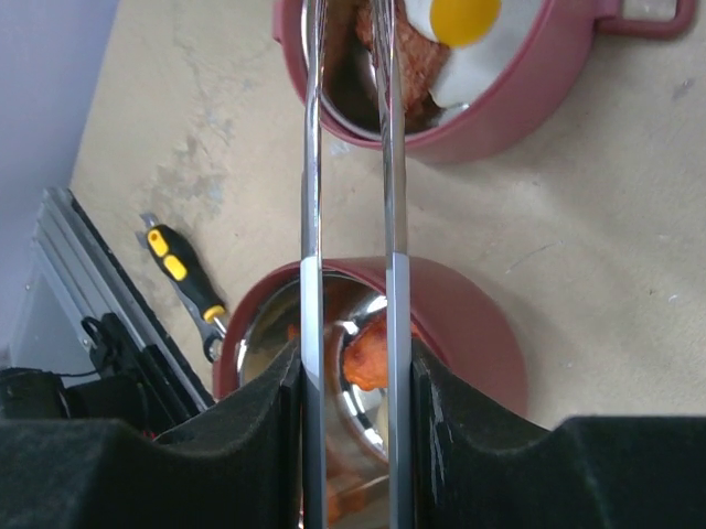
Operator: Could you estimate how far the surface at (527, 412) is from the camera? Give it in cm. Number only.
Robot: 25.3
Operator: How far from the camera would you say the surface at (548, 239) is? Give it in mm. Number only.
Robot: 243
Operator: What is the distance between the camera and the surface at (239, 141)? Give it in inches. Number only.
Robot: 15.0
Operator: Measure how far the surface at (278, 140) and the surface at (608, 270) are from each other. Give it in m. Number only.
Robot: 0.239
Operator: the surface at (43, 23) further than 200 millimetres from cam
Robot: yes
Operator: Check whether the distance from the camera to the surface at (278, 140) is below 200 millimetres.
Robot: no
